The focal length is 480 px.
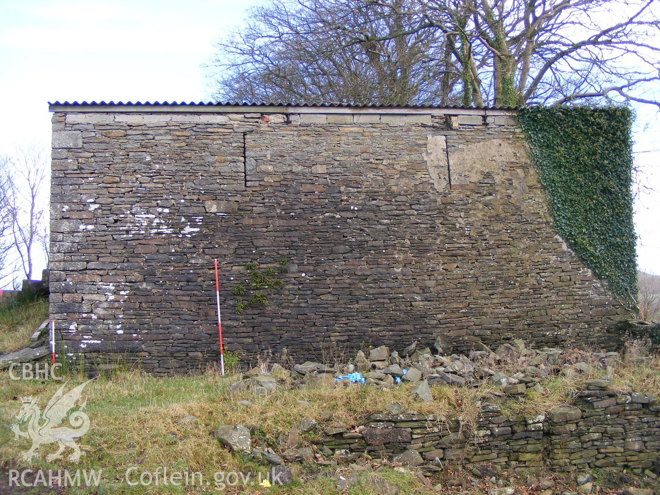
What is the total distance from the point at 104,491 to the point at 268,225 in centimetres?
467

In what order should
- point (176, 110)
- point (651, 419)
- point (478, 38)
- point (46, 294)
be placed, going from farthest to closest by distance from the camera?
1. point (478, 38)
2. point (46, 294)
3. point (176, 110)
4. point (651, 419)

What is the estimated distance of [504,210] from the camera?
30.0 feet

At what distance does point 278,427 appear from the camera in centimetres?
591

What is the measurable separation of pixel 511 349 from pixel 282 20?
12.3 meters

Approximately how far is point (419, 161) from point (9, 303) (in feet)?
28.5

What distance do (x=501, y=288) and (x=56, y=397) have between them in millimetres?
7360

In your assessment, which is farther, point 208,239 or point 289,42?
point 289,42

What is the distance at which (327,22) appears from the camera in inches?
529

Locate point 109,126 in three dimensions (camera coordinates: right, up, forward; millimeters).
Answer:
(-3764, 2071, 8250)

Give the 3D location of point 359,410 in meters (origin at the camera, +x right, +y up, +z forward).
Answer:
(0.38, -2.10, 6.23)

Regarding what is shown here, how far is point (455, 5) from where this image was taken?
45.1ft

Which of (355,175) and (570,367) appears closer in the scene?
(570,367)

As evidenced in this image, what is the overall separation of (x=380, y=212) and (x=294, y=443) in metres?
4.36

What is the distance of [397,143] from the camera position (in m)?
8.96

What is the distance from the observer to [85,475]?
5.06 m

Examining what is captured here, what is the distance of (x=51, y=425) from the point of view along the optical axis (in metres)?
5.64

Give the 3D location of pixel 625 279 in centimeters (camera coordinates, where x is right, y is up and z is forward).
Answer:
(578, -64, 945)

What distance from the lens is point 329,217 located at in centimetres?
854

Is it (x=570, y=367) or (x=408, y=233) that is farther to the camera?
(x=408, y=233)

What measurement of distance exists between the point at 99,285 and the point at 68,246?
2.73ft

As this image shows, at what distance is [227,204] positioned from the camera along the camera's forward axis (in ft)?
27.3

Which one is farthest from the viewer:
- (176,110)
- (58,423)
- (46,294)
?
(46,294)
